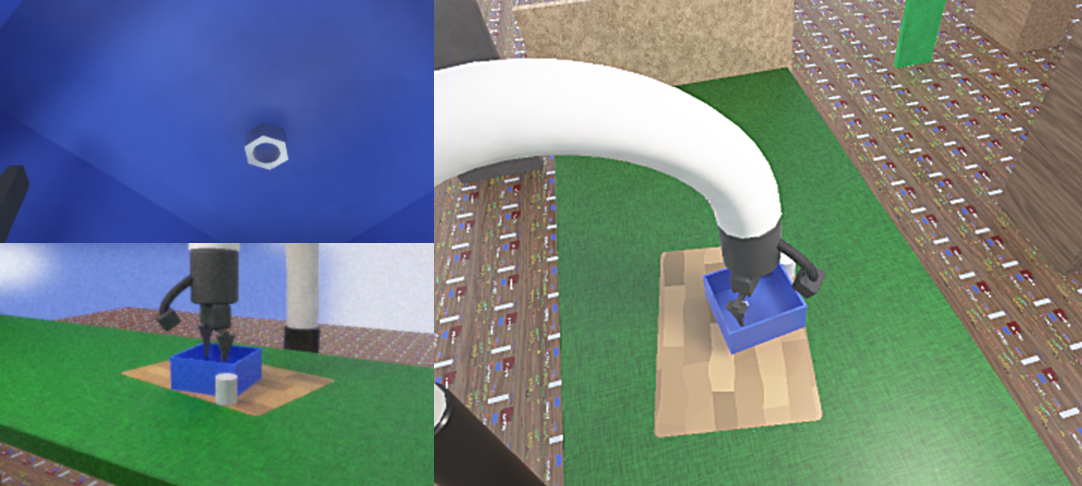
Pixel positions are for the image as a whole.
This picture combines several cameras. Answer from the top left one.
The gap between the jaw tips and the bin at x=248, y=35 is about 33 mm.
